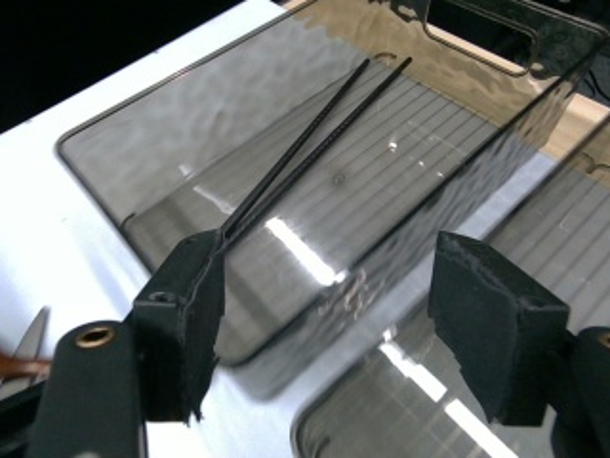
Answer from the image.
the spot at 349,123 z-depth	0.304 metres
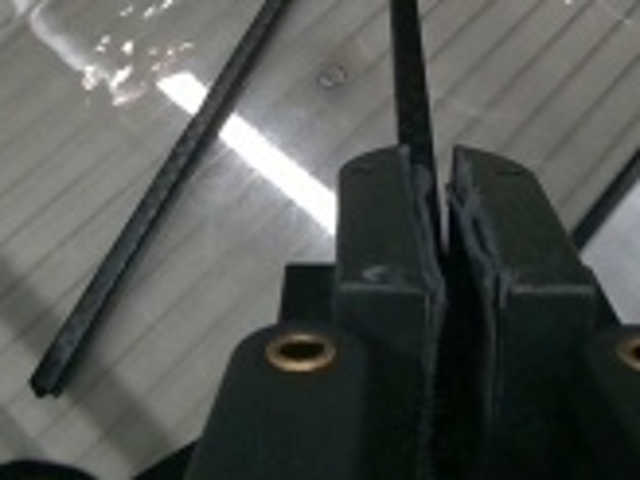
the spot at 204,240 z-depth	0.209 metres
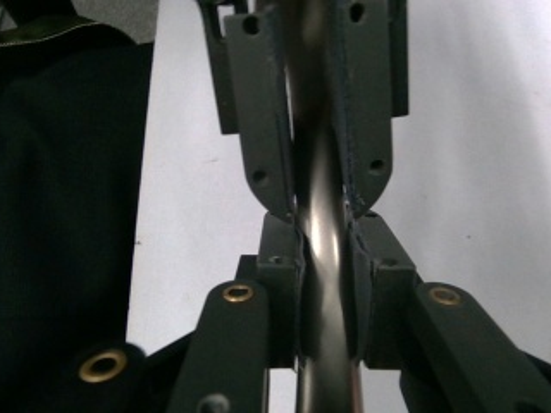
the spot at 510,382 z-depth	0.048 metres
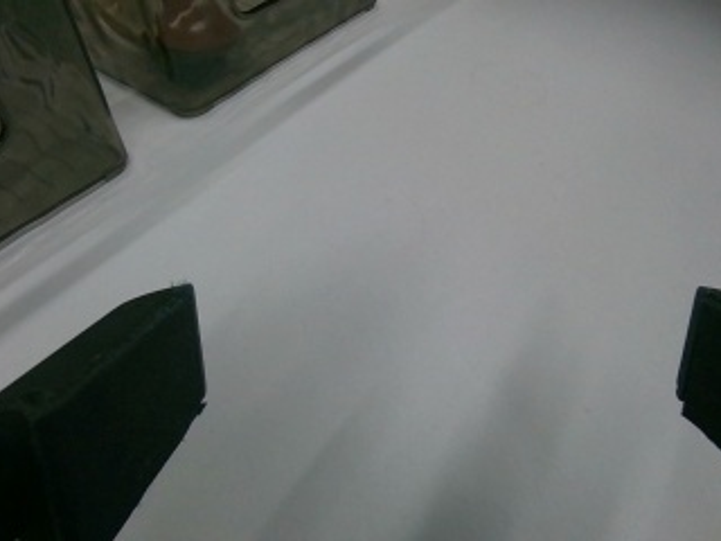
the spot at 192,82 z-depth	0.209 metres
